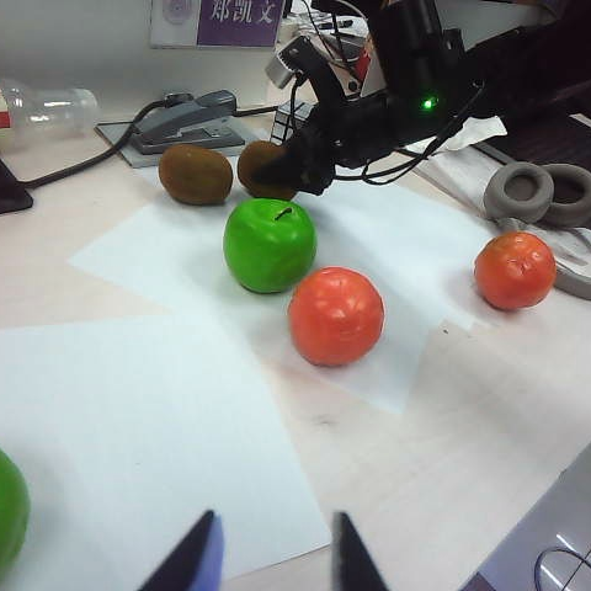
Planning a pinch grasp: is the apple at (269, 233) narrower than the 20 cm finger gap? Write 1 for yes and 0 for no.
1
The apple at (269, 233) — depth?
45.1 cm.
